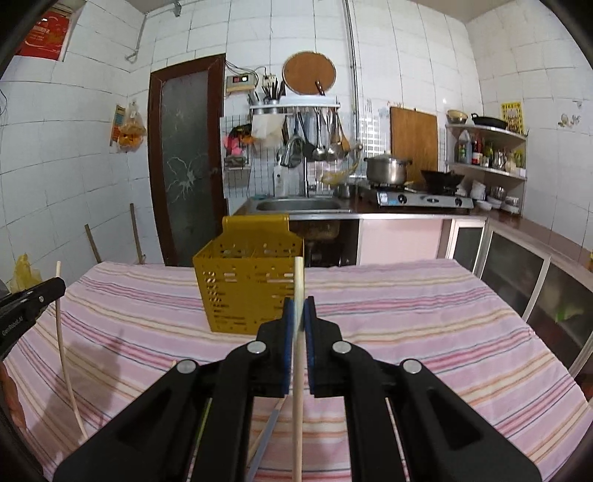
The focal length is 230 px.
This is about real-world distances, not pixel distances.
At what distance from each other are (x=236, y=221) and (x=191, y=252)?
160.5cm

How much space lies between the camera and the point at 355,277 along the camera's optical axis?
46.6 cm

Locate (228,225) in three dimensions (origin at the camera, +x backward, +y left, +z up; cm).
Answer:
(-34.7, 10.9, 2.8)

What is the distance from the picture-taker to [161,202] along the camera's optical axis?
1585 millimetres

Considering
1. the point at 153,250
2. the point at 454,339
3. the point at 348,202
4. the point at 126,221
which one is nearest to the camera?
the point at 454,339

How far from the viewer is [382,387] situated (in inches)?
2.06

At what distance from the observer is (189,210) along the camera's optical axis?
162.4cm

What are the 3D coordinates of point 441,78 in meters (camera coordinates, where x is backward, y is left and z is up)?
(-1.268, -1.224, 1.403)

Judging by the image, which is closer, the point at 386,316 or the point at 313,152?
the point at 386,316

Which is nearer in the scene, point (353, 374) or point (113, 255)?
point (353, 374)

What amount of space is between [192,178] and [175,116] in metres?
0.534

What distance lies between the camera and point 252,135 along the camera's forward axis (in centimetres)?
127.9

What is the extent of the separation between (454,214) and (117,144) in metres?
2.410

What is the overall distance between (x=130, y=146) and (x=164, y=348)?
70.43 inches

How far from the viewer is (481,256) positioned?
1152 millimetres

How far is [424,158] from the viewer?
1492 mm

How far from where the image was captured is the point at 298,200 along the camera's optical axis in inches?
54.60
